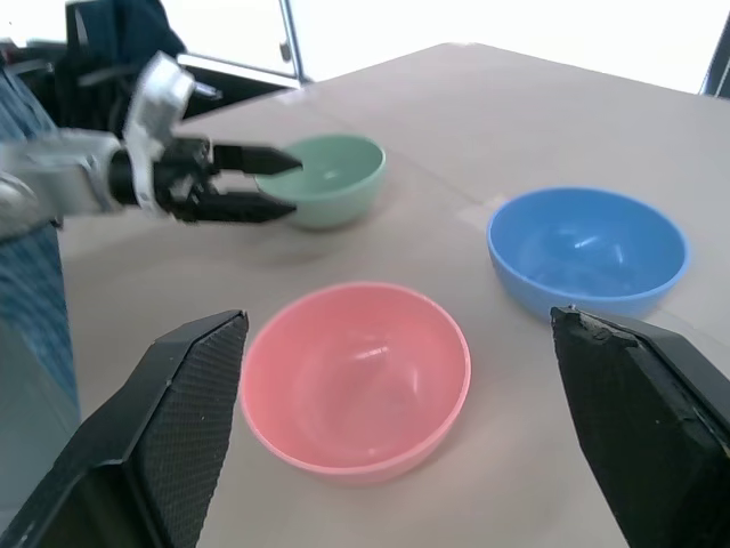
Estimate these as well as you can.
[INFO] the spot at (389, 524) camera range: 9.7 inches.
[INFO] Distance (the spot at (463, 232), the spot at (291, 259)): 6.5 inches.
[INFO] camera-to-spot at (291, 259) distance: 16.7 inches.
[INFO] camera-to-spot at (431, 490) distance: 10.1 inches.
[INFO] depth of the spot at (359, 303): 12.5 inches.
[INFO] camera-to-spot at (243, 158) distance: 15.9 inches.
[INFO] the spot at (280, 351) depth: 11.8 inches.
